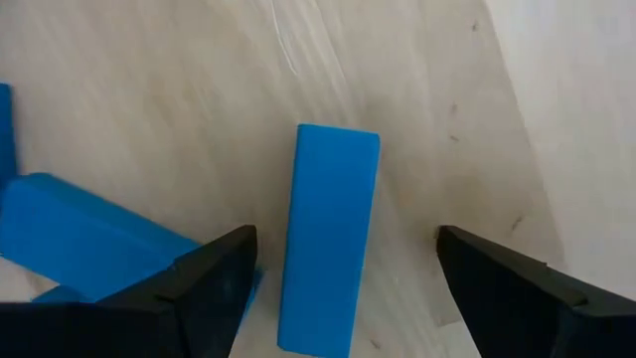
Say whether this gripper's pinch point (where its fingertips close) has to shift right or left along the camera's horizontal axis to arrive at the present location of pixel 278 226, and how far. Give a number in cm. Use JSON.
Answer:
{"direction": "left", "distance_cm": 2.5}

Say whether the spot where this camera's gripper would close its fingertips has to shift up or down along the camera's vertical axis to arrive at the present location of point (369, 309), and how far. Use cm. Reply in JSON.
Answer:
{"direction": "down", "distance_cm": 2.7}

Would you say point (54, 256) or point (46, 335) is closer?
point (46, 335)

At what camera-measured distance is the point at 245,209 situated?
0.365 feet

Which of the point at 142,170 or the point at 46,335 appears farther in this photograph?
the point at 142,170

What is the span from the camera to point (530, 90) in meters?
0.098

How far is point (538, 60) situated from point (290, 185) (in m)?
0.086

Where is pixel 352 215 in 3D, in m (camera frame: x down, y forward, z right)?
(0.010, 0.094, 0.010)

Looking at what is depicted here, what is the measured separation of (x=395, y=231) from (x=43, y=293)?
0.410ft

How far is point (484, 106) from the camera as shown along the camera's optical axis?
10.0 centimetres

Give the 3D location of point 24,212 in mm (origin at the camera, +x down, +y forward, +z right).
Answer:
(10, 103, -95)

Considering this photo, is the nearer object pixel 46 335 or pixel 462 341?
pixel 46 335

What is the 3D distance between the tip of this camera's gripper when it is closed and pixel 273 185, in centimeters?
3.1

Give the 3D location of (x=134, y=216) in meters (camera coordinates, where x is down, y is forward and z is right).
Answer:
(0.012, 0.113, -0.066)

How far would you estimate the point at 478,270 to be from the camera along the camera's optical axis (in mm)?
83

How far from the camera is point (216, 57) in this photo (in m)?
0.104

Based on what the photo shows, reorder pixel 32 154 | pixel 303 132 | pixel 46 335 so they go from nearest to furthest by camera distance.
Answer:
pixel 46 335
pixel 303 132
pixel 32 154

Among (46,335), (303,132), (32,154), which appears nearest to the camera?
(46,335)

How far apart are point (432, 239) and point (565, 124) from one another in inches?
2.13

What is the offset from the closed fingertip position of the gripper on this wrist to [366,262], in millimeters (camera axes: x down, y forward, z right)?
(9, 2, 6)

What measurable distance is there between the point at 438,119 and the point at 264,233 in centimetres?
6.9

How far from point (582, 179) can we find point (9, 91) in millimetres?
196

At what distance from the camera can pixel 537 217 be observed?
4.08 inches

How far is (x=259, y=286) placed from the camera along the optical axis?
4.54 inches

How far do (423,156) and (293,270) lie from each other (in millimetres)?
55

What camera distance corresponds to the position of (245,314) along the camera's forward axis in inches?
4.61

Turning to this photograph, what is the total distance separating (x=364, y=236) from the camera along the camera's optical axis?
9.4 cm
